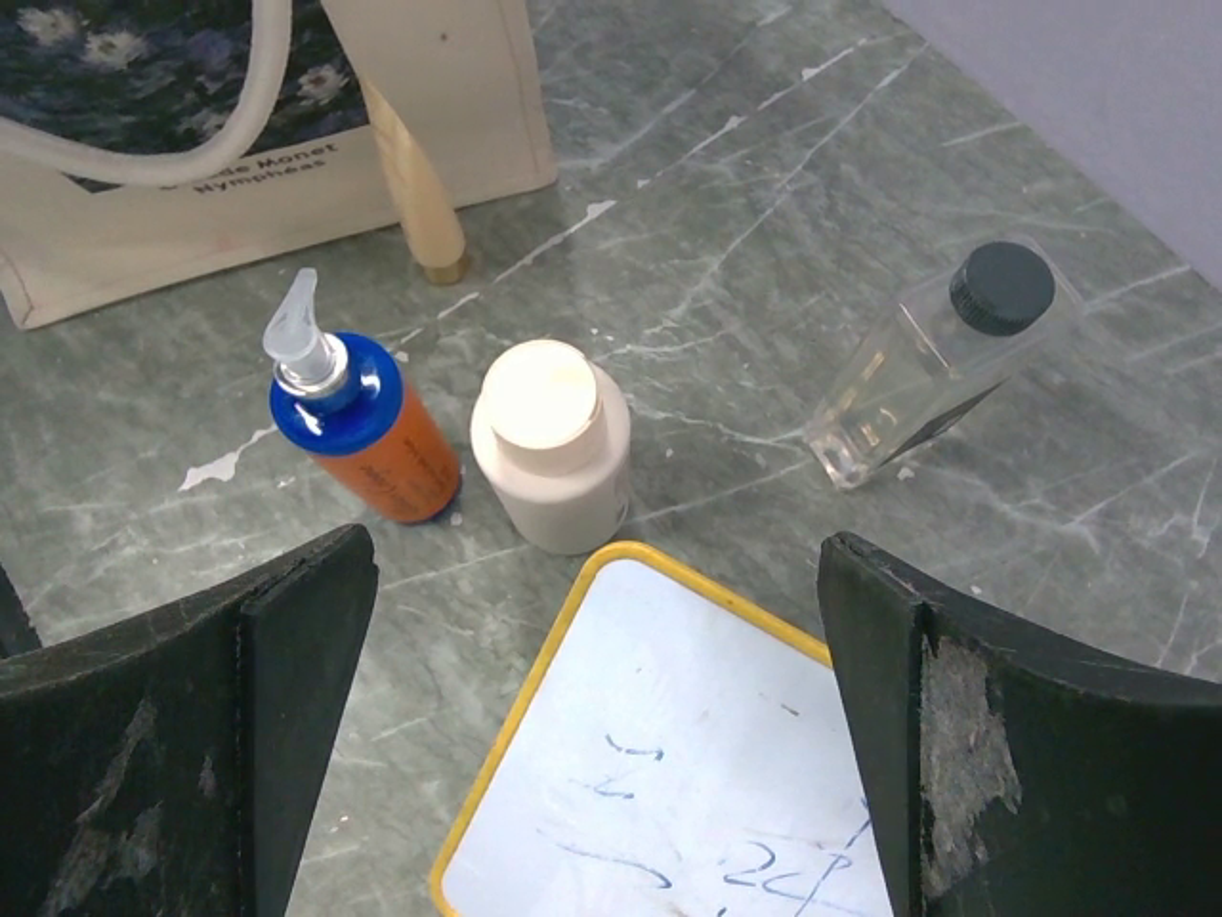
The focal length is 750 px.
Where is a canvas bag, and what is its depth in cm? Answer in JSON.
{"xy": [117, 75], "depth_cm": 34.4}
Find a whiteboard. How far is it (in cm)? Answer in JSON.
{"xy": [676, 778], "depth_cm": 30.2}
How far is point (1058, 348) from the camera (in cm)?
47.4
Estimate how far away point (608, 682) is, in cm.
30.1
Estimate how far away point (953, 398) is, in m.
0.320
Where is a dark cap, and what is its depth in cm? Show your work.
Position in the image: (1003, 287)
Endpoints: (967, 323), (1035, 254)
Size in pixels = √((1035 − 967)² + (323 − 254)²) = 97 px
Actual size ≈ 3.7 cm
Distance = focal length × actual size / size in pixels = 750 × 3.7 / 97 = 28.6 cm
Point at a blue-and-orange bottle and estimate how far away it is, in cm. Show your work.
Position in the image: (346, 405)
Endpoints: (306, 449), (398, 366)
Size in pixels = √((398 − 306)² + (449 − 366)²) = 124 px
Actual size ≈ 5.1 cm
Distance = focal length × actual size / size in pixels = 750 × 5.1 / 124 = 30.8 cm
